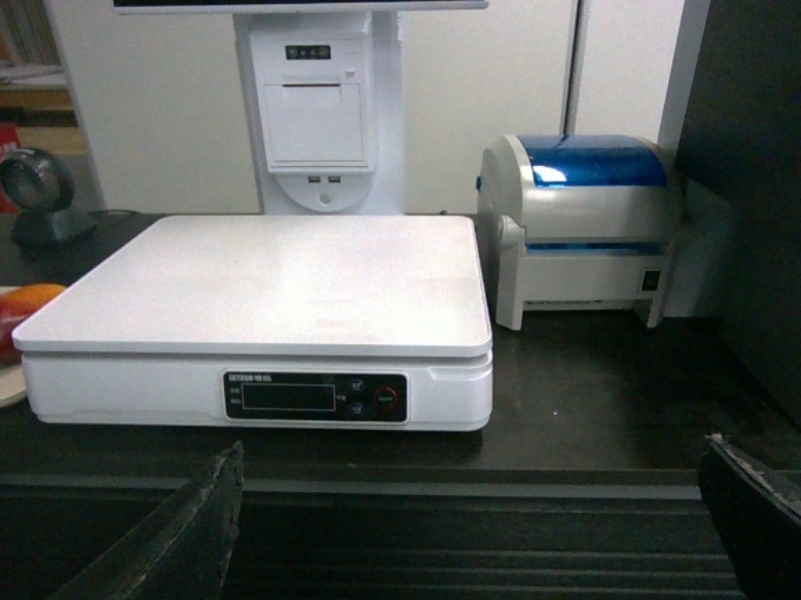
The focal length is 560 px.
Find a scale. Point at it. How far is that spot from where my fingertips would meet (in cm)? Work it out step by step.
Where the fingertips would meet: pixel (461, 465), depth ≈ 10.1 cm
Scale: pixel (404, 350), depth ≈ 38.6 cm
Ahead = object depth − fingertip depth = 38.6 − 10.1 = 28.5 cm
Right of the fingertips ≈ -1.4 cm
Down from the fingertips ≈ -1.5 cm
Straight-line distance = √(ahead² + right² + down²) = √(28.5² + (-1.4)² + (-1.5)²) = 28.6 cm
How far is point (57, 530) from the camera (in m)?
0.447
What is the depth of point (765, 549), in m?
0.082
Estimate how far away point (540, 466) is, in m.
0.409
